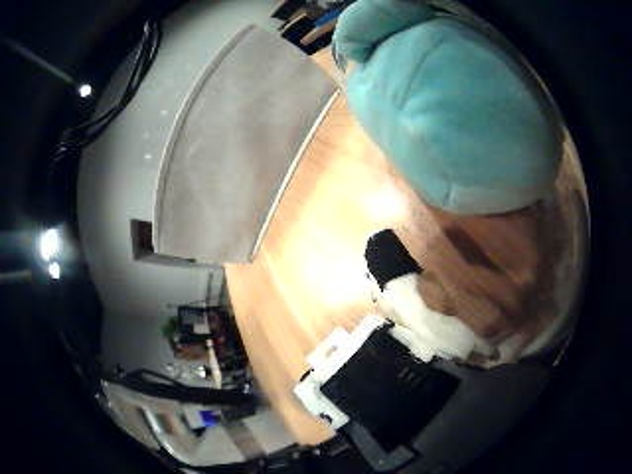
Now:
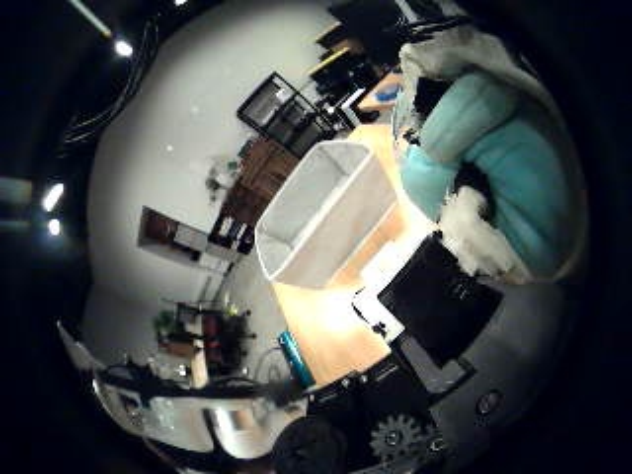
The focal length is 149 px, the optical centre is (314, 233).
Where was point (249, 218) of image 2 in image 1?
hidden
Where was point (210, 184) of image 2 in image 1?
hidden
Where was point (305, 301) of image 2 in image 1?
[241, 282]
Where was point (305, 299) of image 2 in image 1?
[241, 279]
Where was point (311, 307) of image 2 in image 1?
[245, 290]
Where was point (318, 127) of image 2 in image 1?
hidden
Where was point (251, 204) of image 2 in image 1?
hidden
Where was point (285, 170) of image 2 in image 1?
hidden
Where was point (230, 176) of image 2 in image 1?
hidden
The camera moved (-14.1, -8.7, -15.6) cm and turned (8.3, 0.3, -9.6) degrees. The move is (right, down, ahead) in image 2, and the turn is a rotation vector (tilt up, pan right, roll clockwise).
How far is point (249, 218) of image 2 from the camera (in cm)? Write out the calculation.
Same point in image 1: hidden, so can't triangulate
Depth ≈ 249.3 cm
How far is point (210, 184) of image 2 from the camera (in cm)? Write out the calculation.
Same point in image 1: hidden, so can't triangulate
Depth ≈ 205.8 cm
